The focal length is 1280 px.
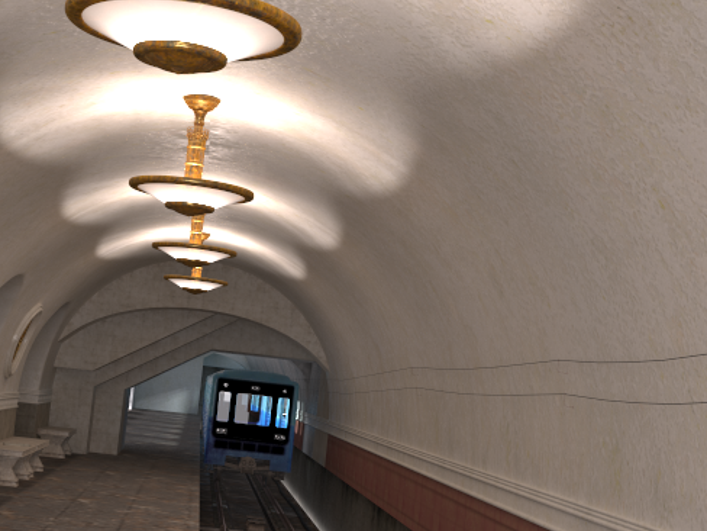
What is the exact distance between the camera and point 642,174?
631 cm

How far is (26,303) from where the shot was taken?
18.2 metres

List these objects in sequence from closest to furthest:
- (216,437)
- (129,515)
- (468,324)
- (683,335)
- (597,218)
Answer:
(683,335) → (597,218) → (468,324) → (129,515) → (216,437)

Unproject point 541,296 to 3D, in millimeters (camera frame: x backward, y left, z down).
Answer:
(-8945, -1280, 216)

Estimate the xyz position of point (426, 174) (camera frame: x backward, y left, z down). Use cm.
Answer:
(-963, -54, -67)

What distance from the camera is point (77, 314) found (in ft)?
79.2

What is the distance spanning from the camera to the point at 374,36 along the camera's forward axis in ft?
24.6

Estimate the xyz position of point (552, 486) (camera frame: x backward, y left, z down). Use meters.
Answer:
(-9.42, -1.44, 1.60)

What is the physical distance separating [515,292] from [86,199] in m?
6.56

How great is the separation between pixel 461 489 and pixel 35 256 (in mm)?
6581

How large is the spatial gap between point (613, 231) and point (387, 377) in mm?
10386

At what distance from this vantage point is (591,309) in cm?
801

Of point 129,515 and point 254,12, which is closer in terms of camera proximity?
point 254,12

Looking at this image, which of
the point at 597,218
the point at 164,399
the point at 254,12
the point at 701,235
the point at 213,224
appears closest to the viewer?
the point at 254,12

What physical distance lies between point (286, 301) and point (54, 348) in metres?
4.52

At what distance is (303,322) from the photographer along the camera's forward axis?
24645 millimetres

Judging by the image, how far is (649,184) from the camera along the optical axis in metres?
6.30

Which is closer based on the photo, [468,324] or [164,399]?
[468,324]

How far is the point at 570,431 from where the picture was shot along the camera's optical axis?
8994 mm

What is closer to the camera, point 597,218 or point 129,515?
point 597,218

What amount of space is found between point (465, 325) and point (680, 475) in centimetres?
472

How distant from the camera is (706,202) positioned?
5.83 metres

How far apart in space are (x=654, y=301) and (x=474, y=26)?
1747 millimetres
